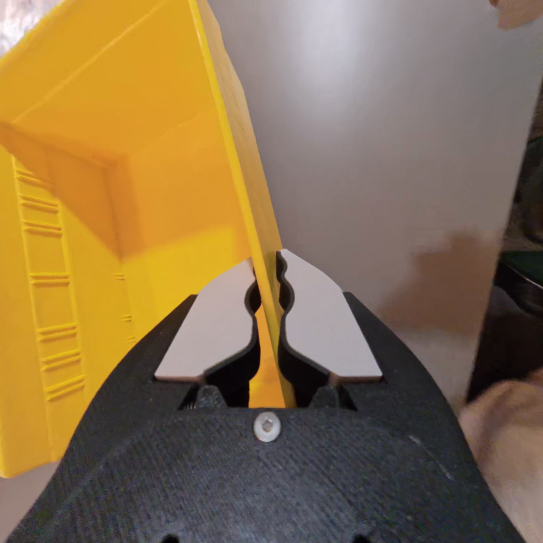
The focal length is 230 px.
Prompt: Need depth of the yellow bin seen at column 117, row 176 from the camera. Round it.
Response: 25 cm

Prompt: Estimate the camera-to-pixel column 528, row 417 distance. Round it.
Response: 20 cm

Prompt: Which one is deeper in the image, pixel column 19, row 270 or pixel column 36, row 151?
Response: pixel column 36, row 151

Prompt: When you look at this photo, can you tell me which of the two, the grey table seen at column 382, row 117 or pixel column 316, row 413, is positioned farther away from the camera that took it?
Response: the grey table seen at column 382, row 117

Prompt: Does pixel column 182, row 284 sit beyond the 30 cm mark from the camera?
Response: no

